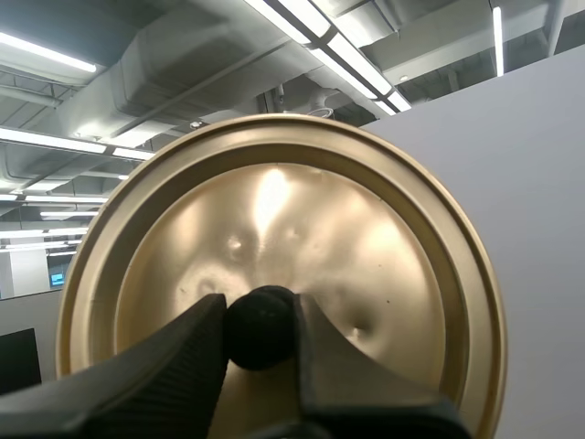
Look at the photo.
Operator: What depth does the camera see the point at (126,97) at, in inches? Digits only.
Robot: 101.6
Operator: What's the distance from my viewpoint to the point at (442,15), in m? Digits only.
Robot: 2.713
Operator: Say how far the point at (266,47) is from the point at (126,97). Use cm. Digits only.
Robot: 114.2
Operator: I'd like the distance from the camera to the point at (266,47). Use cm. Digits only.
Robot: 219.2
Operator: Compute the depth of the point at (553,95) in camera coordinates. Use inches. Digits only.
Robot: 16.6
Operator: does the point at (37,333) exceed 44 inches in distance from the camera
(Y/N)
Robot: Y
